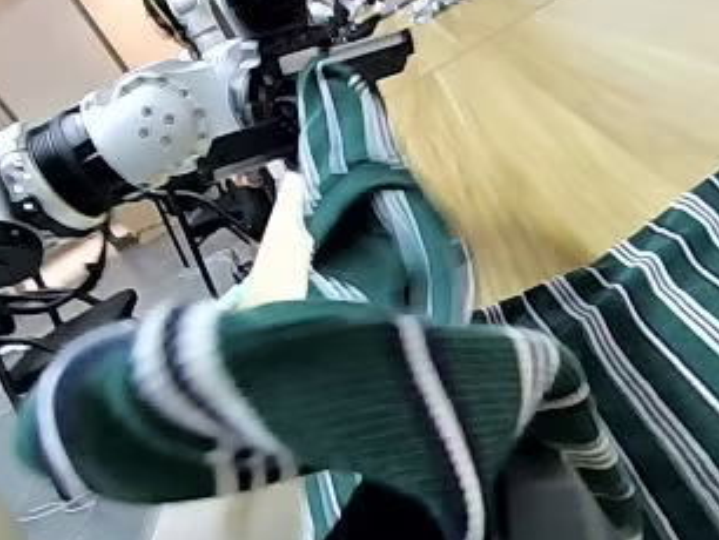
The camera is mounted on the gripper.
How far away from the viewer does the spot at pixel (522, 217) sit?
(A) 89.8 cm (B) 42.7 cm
B

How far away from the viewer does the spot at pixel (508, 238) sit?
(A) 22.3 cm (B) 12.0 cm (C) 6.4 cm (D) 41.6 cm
D

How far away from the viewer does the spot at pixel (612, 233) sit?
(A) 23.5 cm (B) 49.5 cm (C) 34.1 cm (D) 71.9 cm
C

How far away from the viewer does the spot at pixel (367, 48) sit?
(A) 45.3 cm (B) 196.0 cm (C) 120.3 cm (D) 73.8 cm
A

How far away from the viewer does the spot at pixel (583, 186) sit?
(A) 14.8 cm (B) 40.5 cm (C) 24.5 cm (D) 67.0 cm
B

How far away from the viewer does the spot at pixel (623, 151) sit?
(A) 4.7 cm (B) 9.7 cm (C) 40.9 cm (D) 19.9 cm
C

